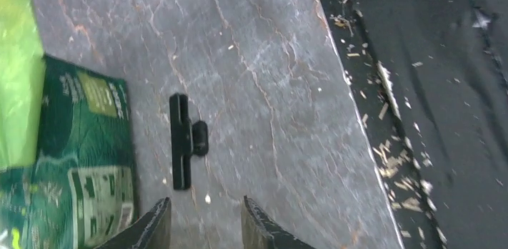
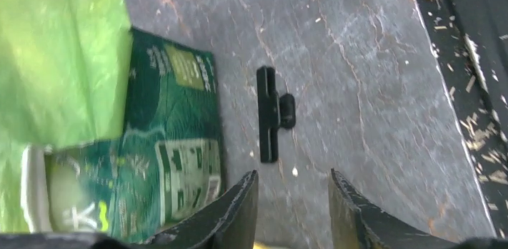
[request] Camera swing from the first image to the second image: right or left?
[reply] left
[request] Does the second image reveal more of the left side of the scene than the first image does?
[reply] yes
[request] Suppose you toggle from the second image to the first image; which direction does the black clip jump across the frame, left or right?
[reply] left
